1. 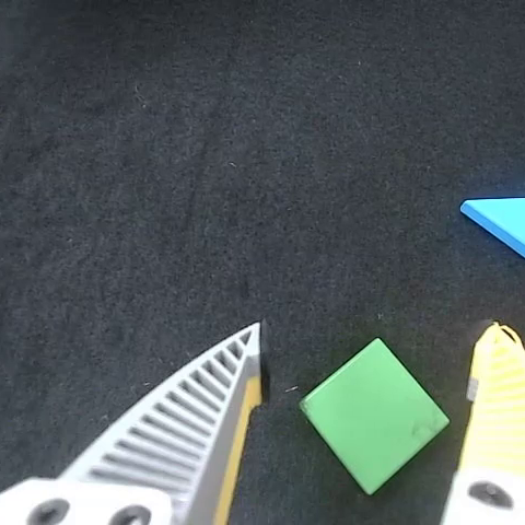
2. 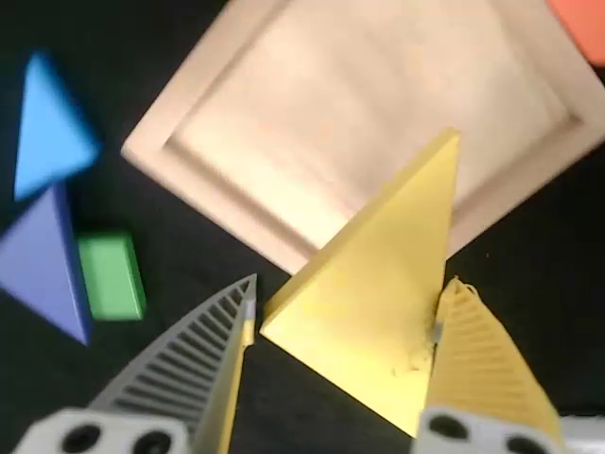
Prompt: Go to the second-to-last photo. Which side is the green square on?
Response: right

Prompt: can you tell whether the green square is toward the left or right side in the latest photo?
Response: left

